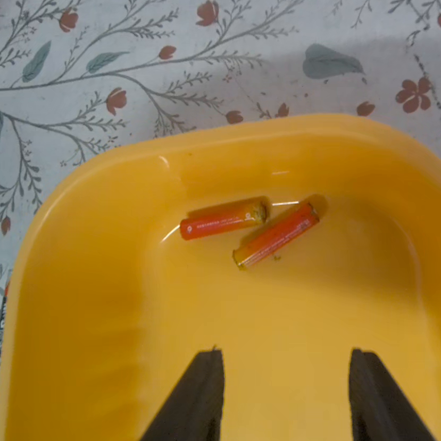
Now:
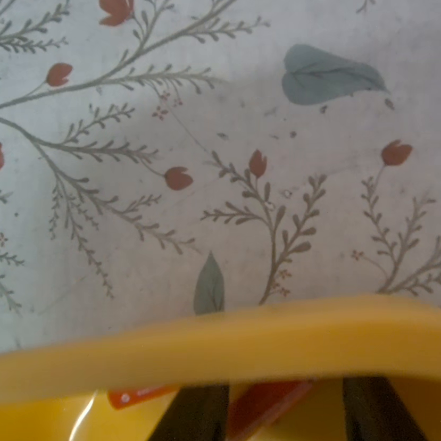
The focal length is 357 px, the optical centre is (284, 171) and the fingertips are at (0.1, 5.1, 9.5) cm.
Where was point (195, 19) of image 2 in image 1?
[255, 25]
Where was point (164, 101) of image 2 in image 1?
[230, 71]
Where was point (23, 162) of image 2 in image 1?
[139, 103]
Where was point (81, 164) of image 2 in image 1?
[175, 106]
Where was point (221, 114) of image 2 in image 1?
[264, 81]
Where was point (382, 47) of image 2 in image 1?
[363, 48]
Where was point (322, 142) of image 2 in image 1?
[323, 100]
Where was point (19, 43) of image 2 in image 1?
[144, 32]
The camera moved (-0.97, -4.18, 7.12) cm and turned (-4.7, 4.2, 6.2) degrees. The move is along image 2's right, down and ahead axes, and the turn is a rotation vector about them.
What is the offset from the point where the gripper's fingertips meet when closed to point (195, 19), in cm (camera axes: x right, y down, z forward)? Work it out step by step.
Match in image 1: (255, 25)
Lens distortion: small, but non-square pixels can throw off triangulation
Depth ≈ 12.4 cm
Right of the camera ≈ -3.1 cm
Down from the camera ≈ -4.9 cm
From the fingertips = (right, down, depth) - fingertips = (-3.1, -4.9, 12.4) - (0.1, 5.1, 9.5) = (-3.2, -10.0, 2.9) cm
Between the fingers? no
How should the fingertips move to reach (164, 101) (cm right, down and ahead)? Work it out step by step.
Match in image 1: (230, 71)
Lens distortion: small, but non-square pixels can throw off triangulation
Depth ≈ 12.4 cm
Right of the camera = (x - centre x) · depth / focal length = (164 - 284) · 12.4 / 357 = -4.2 cm
Down from the camera = (y - centre y) · depth / focal length = (101 - 171) · 12.4 / 357 = -2.4 cm
From the fingertips = (right, down, depth) - fingertips = (-4.2, -2.4, 12.4) - (0.1, 5.1, 9.5) = (-4.3, -7.5, 2.9) cm
Between the fingers? no
